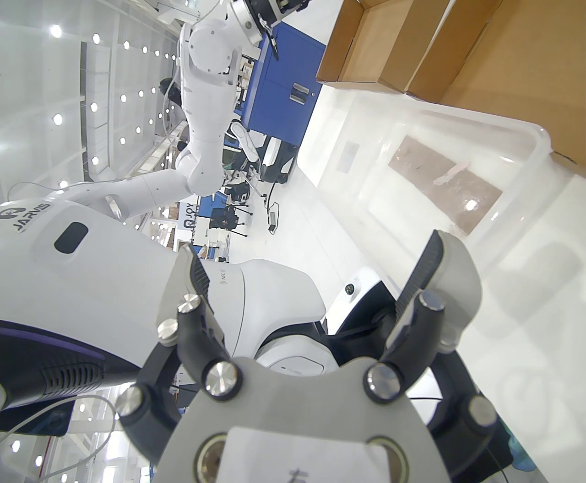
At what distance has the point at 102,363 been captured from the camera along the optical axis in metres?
0.262

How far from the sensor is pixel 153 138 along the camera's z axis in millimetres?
5803

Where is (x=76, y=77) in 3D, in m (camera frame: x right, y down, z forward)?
(-4.005, -2.717, 3.395)

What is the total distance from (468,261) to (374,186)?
36.7 centimetres

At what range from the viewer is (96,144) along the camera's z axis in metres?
4.272

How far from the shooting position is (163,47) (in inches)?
211.80

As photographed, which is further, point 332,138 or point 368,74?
point 332,138

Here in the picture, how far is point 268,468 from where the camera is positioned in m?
0.042

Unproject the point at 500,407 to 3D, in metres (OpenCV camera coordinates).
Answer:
(0.212, 0.190, 0.214)

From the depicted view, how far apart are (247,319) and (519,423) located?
1.220 feet

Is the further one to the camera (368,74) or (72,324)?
(368,74)

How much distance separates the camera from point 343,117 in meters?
0.573

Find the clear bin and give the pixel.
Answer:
(539,132)

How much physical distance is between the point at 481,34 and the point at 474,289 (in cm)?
39.9

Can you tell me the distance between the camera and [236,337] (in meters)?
0.376

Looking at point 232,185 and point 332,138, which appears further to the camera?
point 232,185

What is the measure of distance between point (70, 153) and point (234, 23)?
5.509 meters

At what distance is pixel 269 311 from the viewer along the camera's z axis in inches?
16.07
